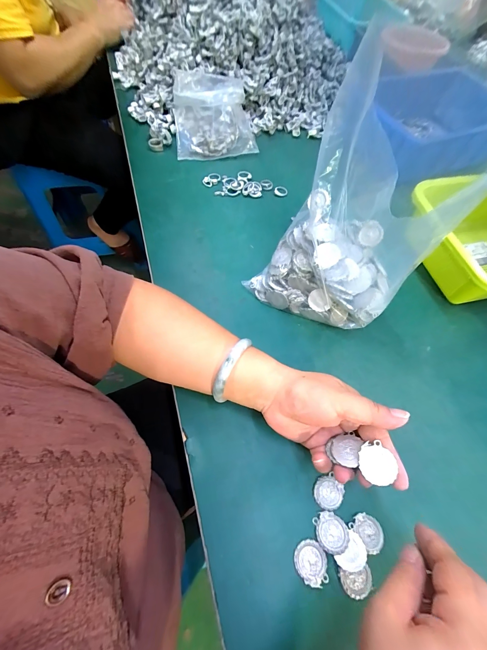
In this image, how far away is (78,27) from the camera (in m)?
0.642

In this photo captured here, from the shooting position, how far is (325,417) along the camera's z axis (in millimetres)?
215

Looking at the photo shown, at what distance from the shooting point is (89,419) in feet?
0.716

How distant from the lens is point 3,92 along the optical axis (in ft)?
1.943

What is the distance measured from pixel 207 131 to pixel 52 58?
36.3 cm

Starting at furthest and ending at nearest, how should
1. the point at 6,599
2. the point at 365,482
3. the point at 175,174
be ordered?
1. the point at 175,174
2. the point at 365,482
3. the point at 6,599

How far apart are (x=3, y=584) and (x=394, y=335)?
0.404m

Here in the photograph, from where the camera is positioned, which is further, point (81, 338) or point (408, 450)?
point (408, 450)

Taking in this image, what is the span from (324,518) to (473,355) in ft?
0.921

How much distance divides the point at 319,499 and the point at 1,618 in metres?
0.229

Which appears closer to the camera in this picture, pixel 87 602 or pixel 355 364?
pixel 87 602

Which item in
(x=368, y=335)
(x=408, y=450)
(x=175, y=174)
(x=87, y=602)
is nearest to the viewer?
(x=87, y=602)

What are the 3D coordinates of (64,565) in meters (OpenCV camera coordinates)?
(-0.105, 0.142, 0.157)

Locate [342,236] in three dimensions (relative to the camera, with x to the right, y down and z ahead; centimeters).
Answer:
(11.8, -10.6, 32.0)

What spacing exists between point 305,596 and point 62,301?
1.041ft

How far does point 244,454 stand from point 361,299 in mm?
206

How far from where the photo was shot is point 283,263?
32.9cm

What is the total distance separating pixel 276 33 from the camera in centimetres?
52.0

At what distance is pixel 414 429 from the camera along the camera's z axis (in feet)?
0.971

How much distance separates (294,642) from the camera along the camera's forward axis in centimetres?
21.1

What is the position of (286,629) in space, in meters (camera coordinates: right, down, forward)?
(0.034, 0.244, 0.214)

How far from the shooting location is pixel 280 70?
53.7 cm

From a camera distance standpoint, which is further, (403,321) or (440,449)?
(403,321)
